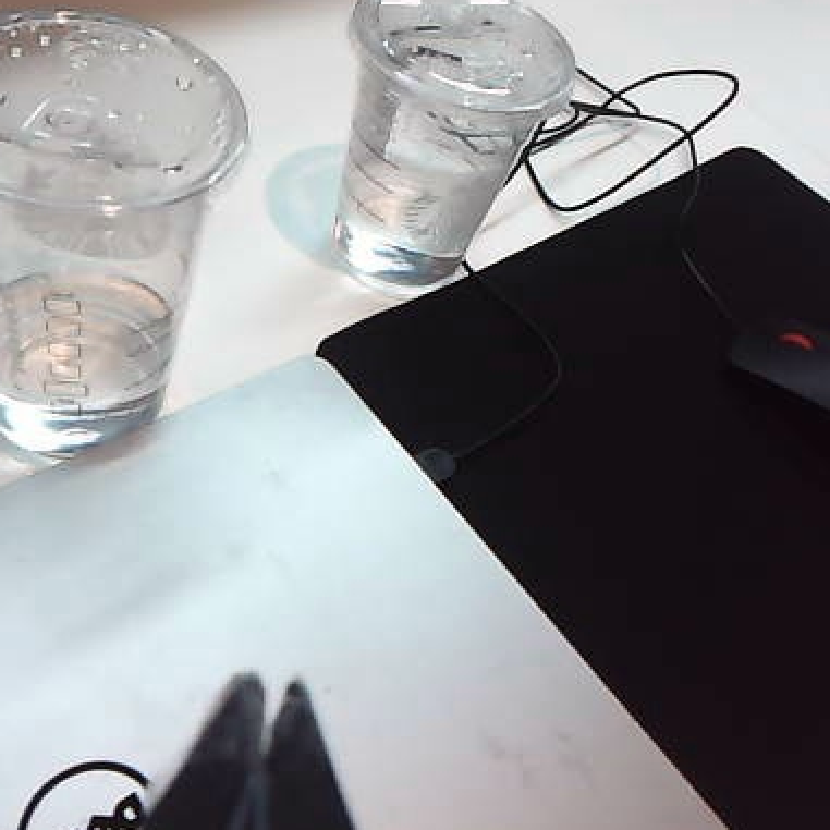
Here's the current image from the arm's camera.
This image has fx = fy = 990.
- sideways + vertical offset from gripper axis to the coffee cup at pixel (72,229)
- Move the gripper 7.5cm to the left and 3.3cm down.
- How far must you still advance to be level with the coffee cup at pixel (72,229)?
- 19.1cm ahead.
